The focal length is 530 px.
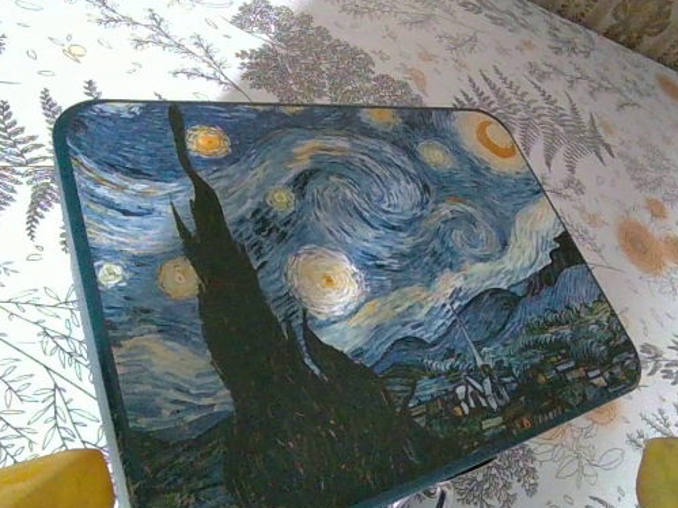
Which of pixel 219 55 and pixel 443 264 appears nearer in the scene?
pixel 443 264

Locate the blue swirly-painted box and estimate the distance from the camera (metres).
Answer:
[332, 289], 0.151 metres

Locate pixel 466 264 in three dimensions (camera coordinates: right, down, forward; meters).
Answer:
(0.043, 0.004, 0.177)

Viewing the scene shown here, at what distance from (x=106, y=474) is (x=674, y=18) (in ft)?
2.113

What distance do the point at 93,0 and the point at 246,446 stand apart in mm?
258

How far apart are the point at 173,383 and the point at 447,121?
14.9 centimetres

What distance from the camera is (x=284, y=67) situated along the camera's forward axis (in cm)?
31.2

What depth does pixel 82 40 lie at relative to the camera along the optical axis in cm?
26.4

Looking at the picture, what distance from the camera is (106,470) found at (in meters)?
0.095

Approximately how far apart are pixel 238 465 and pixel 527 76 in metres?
0.398

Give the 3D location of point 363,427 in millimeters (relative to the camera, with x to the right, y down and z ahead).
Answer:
(6, 44, 133)

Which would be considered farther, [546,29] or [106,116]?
[546,29]

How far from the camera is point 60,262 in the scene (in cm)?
20.3

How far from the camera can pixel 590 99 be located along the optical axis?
445 mm

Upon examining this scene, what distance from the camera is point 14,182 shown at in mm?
213

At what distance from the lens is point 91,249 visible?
131 millimetres

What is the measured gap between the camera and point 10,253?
0.198 meters

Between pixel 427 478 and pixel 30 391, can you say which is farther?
pixel 30 391
